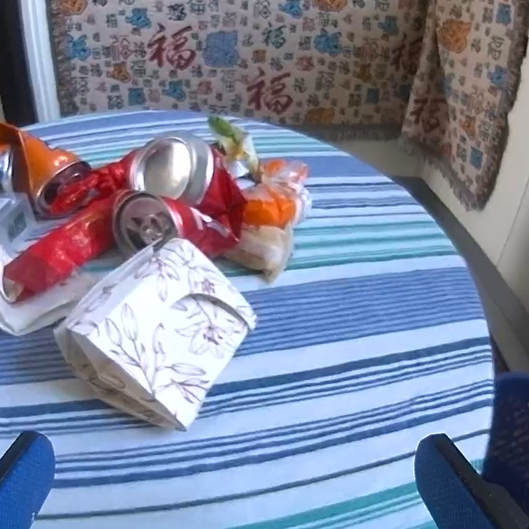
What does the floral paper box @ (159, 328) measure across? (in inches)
3.2 inches
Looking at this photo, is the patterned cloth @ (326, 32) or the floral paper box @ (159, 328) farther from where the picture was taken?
the patterned cloth
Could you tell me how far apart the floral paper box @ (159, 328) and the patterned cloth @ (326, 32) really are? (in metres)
0.996 metres
